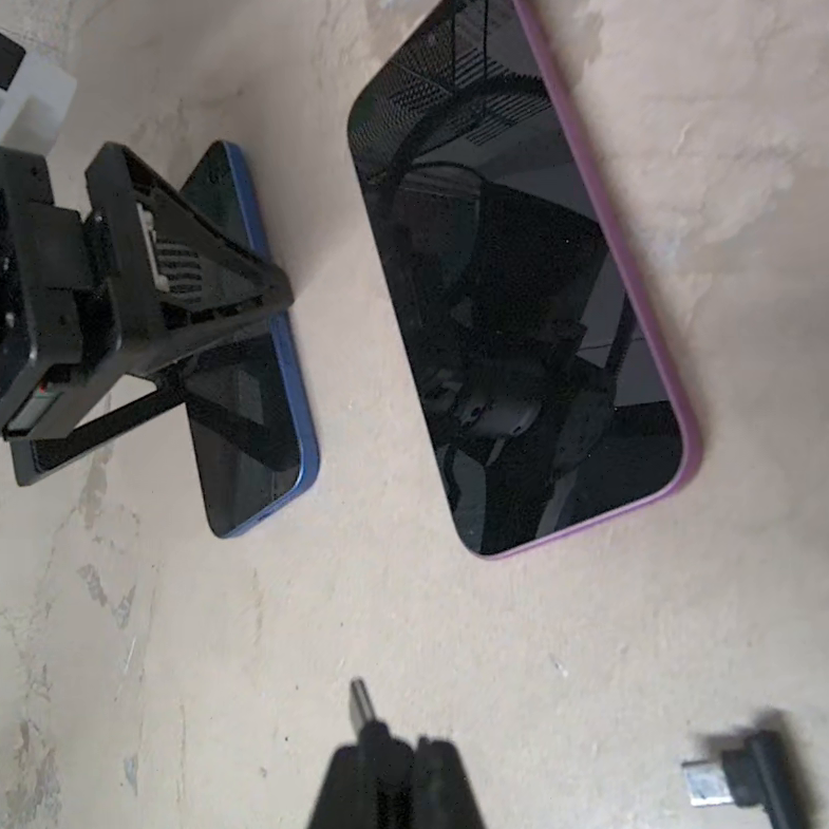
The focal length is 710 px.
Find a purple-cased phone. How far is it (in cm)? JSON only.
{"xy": [556, 410], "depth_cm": 18.4}
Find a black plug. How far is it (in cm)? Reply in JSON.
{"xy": [746, 779], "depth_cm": 14.5}
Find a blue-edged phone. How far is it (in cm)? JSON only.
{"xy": [246, 392], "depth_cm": 28.6}
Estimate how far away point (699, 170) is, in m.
0.167
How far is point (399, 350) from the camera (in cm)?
23.6
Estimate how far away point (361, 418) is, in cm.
24.7
